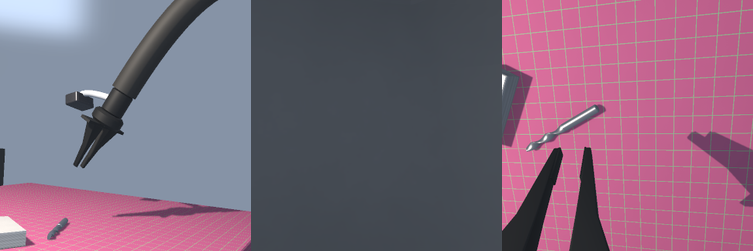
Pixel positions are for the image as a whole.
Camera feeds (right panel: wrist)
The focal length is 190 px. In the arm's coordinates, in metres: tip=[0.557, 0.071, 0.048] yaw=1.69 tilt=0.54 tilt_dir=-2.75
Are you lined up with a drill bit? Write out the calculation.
Drill bit: at (565, 127)
Spot straight below the gripper: (606, 121)
Offset right in the image: about -0.054 m
Offset up in the image: about -0.006 m
Image right, in the arm's axes = (cos(yaw), sin(yaw)) = (cos(1.69), sin(1.69)) = (-0.119, 0.993)
Image up, in the arm's axes = (-sin(yaw), cos(yaw)) = (-0.993, -0.119)
Move = offset right * image right + offset up * image up = -0.054 * (-0.119, 0.993) + (-0.006) * (-0.993, -0.119) = (0.012, -0.053) m
New position = tip + move = (0.557, 0.071) + (0.012, -0.053) = (0.569, 0.018) m
Length of the move = sqrt(0.012^2 + (-0.053)^2) = 0.054 m
Lined up (within 0.02 m)? 0.054 >= 0.02, so no
